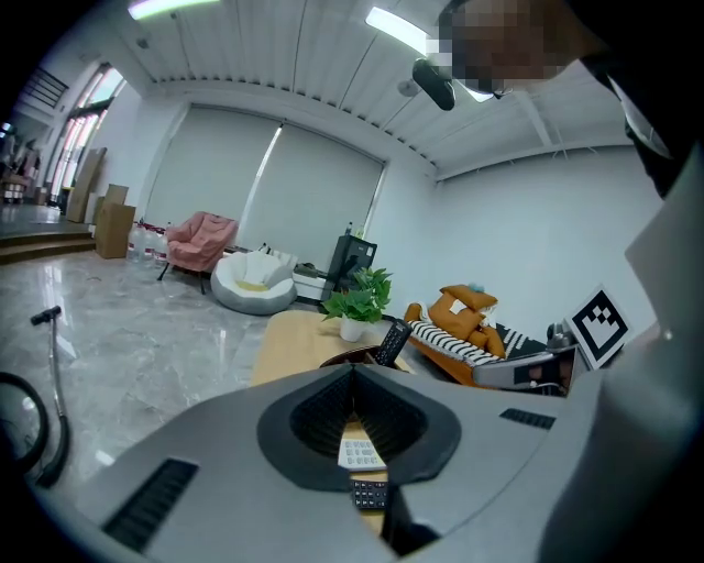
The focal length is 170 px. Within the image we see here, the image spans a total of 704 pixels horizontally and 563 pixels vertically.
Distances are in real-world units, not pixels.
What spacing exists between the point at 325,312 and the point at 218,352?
1319 millimetres

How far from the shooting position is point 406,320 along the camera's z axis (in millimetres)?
1798

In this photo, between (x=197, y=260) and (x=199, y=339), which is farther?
(x=197, y=260)

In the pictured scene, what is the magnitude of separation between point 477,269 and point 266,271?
2584mm

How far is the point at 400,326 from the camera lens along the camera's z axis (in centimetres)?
33.8

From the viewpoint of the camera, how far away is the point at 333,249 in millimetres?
2464

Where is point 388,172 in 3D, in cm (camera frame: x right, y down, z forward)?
(60.6, -178.3, 232.8)

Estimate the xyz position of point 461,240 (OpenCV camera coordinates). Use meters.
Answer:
(1.562, -0.618, 2.065)

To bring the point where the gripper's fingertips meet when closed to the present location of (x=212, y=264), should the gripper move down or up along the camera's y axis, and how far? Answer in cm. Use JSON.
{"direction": "up", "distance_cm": 27.4}

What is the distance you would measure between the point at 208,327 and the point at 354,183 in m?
2.60

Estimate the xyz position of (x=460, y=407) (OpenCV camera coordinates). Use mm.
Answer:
(53, 60, 61)

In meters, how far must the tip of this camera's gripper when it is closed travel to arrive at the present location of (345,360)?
0.25

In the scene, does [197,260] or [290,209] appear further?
[290,209]

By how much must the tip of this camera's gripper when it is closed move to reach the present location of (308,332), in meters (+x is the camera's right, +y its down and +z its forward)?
(-0.164, 0.127, 0.485)

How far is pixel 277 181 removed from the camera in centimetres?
203.9

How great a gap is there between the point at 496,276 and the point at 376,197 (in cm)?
200.7

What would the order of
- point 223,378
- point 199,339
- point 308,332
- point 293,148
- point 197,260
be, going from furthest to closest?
point 293,148 → point 197,260 → point 199,339 → point 223,378 → point 308,332

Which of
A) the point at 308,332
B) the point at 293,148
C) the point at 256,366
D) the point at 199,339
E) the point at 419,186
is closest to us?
the point at 256,366

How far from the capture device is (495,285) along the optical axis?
153.1 cm

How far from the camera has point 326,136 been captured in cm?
206.6

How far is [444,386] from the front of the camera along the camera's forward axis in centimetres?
7.2

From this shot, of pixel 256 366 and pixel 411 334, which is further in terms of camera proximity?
pixel 411 334

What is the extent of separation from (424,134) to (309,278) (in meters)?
2.74

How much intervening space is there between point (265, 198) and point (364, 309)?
2316mm

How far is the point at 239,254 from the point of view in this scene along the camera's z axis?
173.0 cm

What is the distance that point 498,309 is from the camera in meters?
1.43

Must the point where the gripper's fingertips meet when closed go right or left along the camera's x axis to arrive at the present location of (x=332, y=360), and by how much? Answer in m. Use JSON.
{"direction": "left", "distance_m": 0.046}
